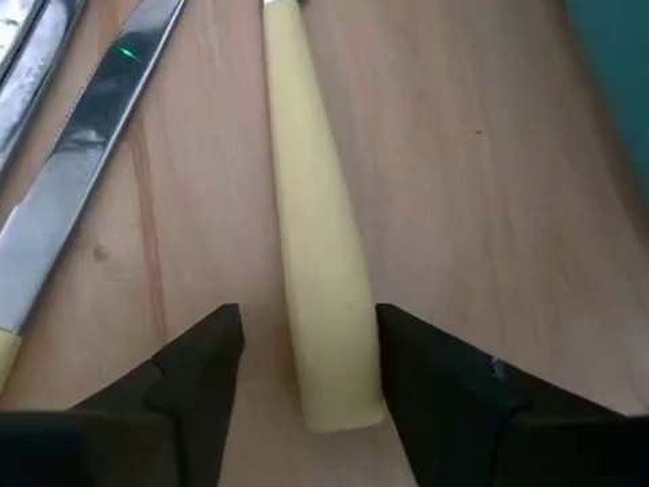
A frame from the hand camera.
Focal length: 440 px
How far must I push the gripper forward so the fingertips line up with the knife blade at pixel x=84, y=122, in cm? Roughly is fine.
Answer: 1 centimetre
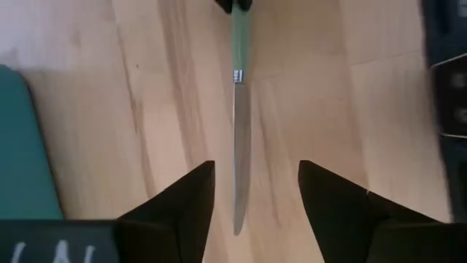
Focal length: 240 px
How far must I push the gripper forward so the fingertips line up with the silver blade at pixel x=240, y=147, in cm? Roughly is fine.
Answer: 8 centimetres
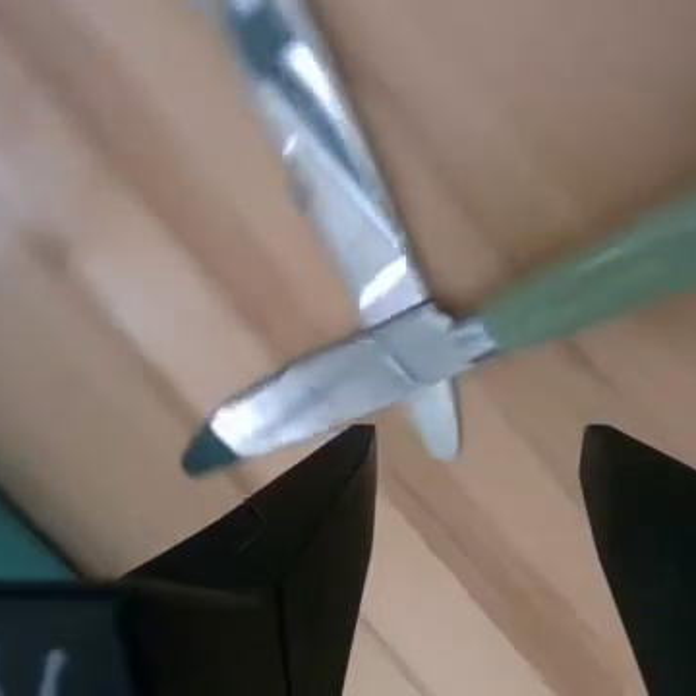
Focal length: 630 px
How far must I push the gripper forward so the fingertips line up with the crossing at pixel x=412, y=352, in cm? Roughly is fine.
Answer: 5 centimetres
